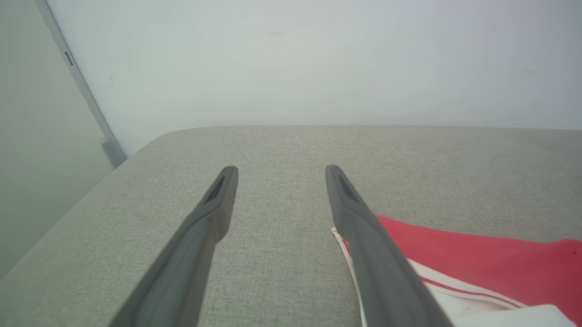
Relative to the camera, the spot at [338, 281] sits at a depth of 20.3 cm.
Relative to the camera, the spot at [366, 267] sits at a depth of 6.5 cm.
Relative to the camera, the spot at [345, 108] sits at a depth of 64.1 cm.
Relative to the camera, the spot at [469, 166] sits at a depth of 31.7 cm.
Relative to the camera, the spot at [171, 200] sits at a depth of 30.2 cm.
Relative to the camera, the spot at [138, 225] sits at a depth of 27.1 cm.
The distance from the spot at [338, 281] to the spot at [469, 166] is 26.2 cm.
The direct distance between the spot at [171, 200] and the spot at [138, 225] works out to 4.8 cm.
